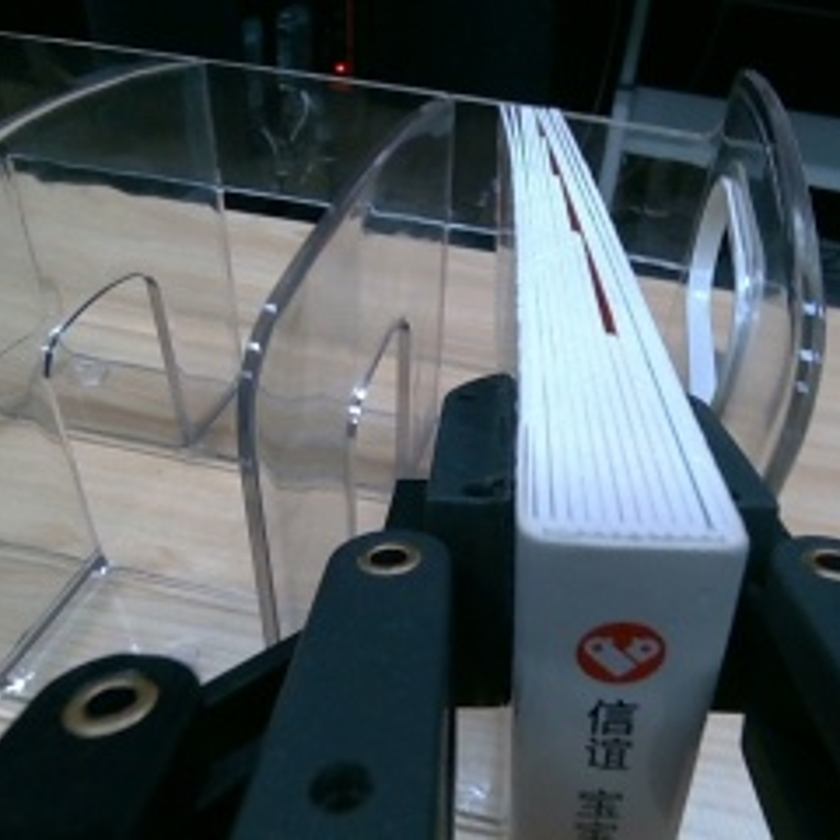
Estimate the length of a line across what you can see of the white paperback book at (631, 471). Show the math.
Physical span ≈ 1.9 cm
Opposite edges: (517, 473), (717, 470)
Span in the image = √((717 - 517)² + (473 - 470)²) = 200 px
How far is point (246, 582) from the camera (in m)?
0.23
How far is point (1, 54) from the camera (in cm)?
23.0
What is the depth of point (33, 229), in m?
0.18
